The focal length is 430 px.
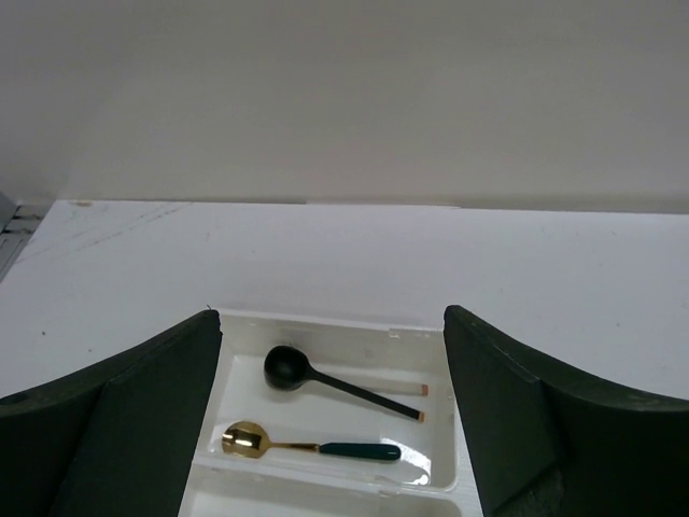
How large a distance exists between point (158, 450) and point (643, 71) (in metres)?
0.518

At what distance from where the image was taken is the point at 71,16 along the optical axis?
424mm

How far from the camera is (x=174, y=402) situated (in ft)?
0.357

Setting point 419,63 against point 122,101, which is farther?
point 122,101

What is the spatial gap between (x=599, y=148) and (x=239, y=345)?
0.481 meters

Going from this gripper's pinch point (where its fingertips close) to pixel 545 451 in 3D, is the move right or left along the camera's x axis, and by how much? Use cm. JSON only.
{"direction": "right", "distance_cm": 4.0}

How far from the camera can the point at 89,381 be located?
0.276 ft

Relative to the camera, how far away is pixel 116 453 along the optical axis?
0.082 meters

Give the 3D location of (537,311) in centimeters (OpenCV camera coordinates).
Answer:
(22.7, 6.0, 50.4)

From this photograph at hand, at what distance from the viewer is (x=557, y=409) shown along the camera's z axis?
0.069 meters

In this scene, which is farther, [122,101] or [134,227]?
[134,227]

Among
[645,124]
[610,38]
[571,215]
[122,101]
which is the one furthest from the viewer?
[571,215]

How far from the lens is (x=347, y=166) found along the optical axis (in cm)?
56.9

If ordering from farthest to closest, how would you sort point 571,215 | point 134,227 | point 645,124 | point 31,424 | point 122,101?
point 134,227, point 571,215, point 122,101, point 645,124, point 31,424

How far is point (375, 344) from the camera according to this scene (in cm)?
43.7

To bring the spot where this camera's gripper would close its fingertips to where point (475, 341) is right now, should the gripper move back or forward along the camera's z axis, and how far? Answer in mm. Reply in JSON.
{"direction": "back", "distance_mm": 38}

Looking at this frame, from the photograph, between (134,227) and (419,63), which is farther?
(134,227)

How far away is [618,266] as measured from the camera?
52.7cm

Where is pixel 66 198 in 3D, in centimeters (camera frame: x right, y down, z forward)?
(-46.3, -10.4, 69.5)

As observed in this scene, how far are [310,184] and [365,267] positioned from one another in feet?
0.477

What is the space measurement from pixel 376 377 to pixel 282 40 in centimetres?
36.8

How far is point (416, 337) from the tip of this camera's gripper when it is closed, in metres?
0.284

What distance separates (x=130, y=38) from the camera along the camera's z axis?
438mm

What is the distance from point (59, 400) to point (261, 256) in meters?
0.524

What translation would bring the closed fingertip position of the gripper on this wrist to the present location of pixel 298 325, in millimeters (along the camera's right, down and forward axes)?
(-43, 46, 283)

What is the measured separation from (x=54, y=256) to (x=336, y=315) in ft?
1.456

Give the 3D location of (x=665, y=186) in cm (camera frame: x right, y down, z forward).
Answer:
(41.1, -9.6, 54.2)
